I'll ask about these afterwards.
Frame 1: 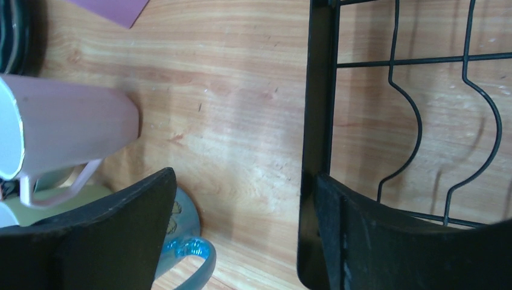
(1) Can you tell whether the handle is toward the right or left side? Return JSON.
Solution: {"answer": "left"}
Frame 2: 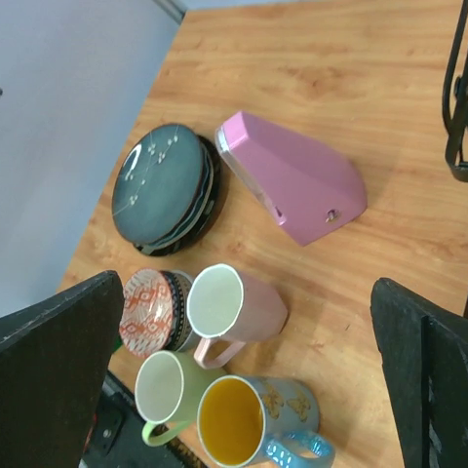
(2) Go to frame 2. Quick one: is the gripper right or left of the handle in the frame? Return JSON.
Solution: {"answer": "left"}
